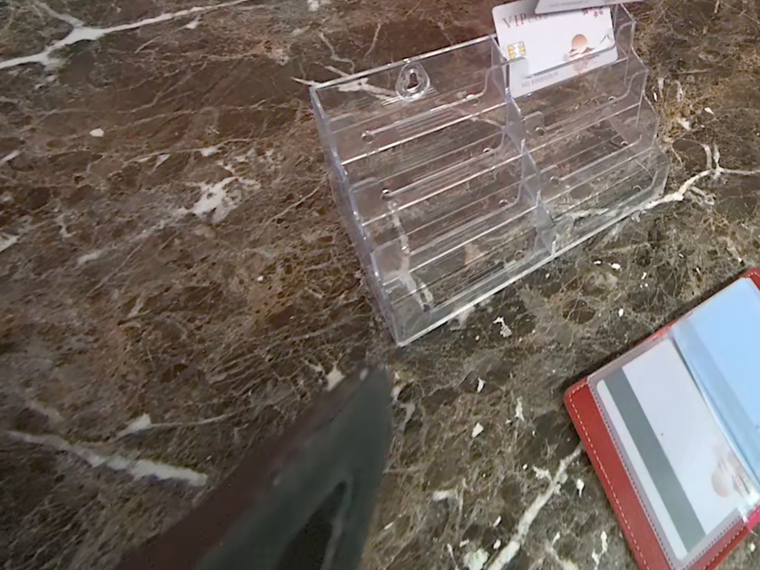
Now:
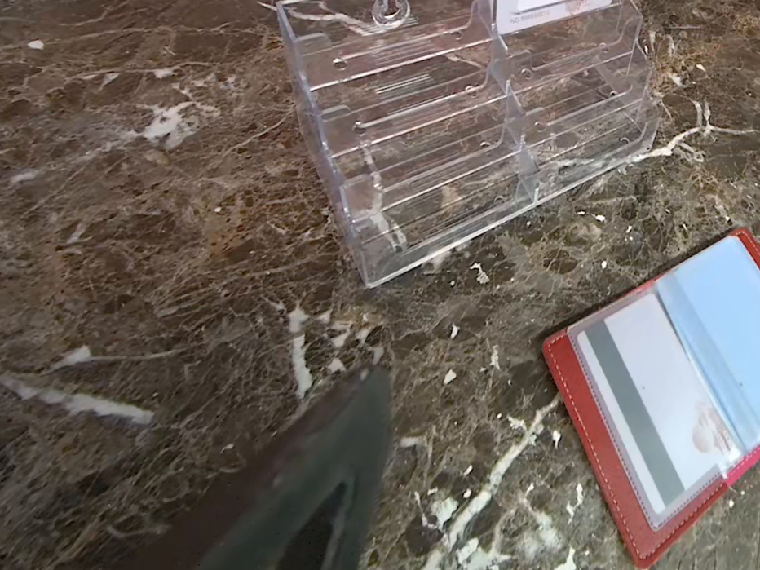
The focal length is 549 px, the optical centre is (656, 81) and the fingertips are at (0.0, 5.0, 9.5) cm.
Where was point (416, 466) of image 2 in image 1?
[448, 518]
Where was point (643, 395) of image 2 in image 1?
[662, 442]
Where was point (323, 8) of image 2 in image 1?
[350, 82]
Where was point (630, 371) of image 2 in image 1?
[649, 418]
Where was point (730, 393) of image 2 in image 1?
[747, 436]
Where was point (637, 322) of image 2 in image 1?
[654, 369]
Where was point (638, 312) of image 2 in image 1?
[655, 359]
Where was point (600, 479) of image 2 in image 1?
[623, 526]
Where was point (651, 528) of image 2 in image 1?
out of view
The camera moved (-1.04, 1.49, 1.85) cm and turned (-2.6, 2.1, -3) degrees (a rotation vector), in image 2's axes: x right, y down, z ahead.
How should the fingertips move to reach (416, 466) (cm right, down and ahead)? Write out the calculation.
In image 1: (448, 518)
Lens distortion: small
With the camera's turn undone = (448, 518) rotated by (2.6, -2.1, 3) degrees = (410, 473)
Disparity in y = 473 − 466 = 7 px, too small to triangulate
Depth by eye ≈ 24.9 cm
Right of the camera ≈ -10.9 cm
Down from the camera ≈ 16.4 cm
From the fingertips = (right, down, depth) − fingertips = (-10.9, 16.4, 24.9) − (0.0, 5.0, 9.5) = (-10.9, 11.4, 15.4) cm
Is that point where the fingertips would close? no
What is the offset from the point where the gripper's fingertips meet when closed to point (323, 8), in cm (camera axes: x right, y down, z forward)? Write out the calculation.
In image 1: (350, 82)
Lens distortion: small, but non-square pixels can throw off triangulation
Depth by eye ≈ 26.6 cm
Right of the camera ≈ -16.1 cm
Down from the camera ≈ -3.3 cm
From the fingertips = (right, down, depth) − fingertips = (-16.1, -3.3, 26.6) − (0.0, 5.0, 9.5) = (-16.1, -8.3, 17.1) cm
Is that point where the fingertips would close? no
